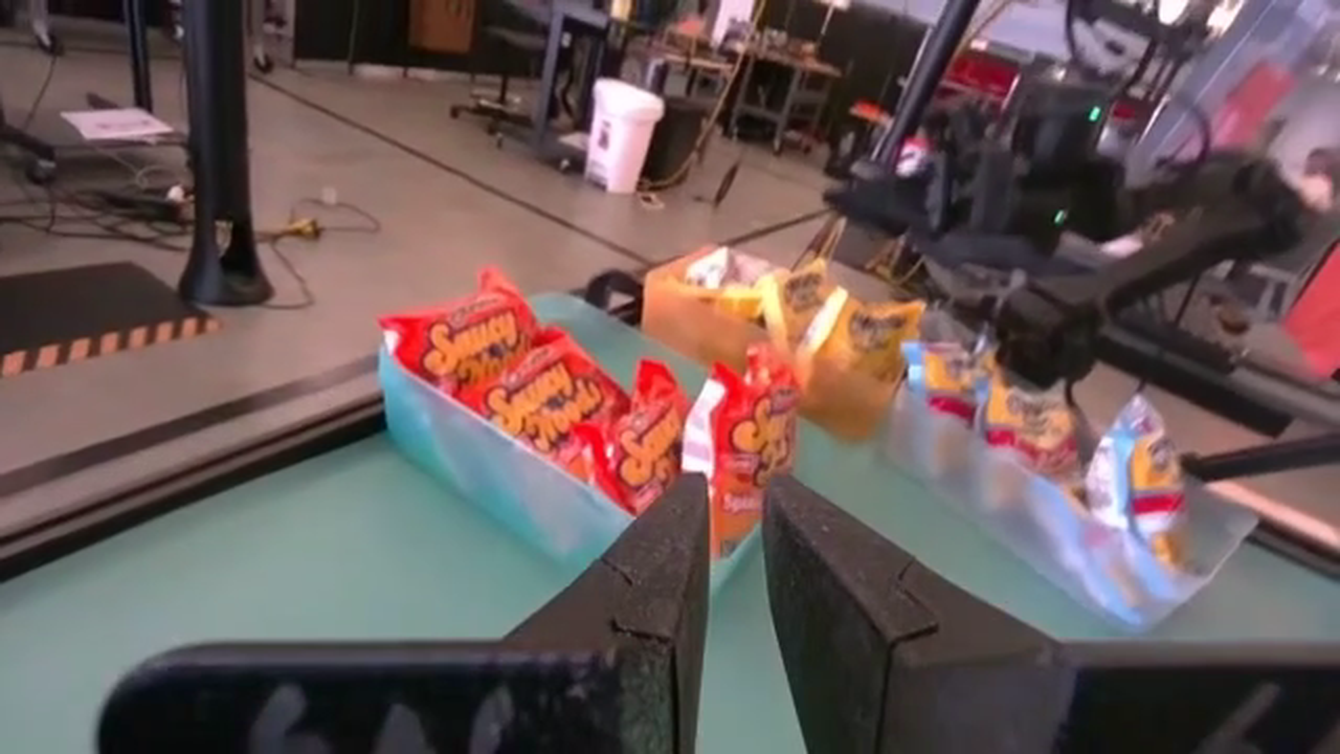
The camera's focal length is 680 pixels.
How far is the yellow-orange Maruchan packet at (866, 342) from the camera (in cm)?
65.0
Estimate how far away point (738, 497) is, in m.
0.380
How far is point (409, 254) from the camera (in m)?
2.753
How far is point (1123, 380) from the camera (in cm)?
92.3
